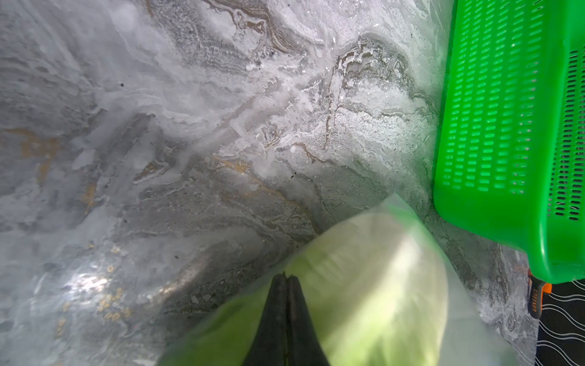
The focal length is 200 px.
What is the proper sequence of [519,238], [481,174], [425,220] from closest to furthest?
[519,238], [481,174], [425,220]

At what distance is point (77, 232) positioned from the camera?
0.344ft

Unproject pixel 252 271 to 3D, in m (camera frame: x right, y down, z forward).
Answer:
(-0.026, 0.067, 0.149)

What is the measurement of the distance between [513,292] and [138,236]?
632mm

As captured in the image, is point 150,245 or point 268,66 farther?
point 268,66

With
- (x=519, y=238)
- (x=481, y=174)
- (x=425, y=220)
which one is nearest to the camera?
(x=519, y=238)

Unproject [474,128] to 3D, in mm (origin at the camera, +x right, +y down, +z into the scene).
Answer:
(204, -46, 223)

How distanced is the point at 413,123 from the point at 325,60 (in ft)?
0.444

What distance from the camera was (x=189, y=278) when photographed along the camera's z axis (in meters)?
0.130

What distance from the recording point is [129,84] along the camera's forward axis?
0.113 m

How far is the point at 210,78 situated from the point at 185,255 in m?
0.107

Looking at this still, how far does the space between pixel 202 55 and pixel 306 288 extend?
0.156m

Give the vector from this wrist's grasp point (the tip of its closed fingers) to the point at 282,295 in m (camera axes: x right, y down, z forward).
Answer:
(-0.002, -0.005, -0.015)

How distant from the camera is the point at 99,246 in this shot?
0.109 m

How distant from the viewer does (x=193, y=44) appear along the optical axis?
0.420 feet

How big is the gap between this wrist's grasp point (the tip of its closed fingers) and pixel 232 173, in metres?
0.078

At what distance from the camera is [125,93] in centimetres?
11.3

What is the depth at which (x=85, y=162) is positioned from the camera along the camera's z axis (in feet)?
0.346

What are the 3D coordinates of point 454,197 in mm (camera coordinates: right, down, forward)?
(189, 26, 232)

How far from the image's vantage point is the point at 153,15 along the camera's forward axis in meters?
0.118

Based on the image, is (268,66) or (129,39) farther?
(268,66)

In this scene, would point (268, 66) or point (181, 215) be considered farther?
point (268, 66)

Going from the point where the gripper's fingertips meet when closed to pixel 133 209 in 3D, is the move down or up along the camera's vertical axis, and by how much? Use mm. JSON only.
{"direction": "up", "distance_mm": 31}

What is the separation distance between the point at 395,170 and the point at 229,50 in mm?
195

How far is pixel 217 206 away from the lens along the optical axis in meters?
0.137

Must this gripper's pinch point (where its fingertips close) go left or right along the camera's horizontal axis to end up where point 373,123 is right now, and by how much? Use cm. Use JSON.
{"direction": "right", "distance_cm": 8.6}

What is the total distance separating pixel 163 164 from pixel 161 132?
0.058ft
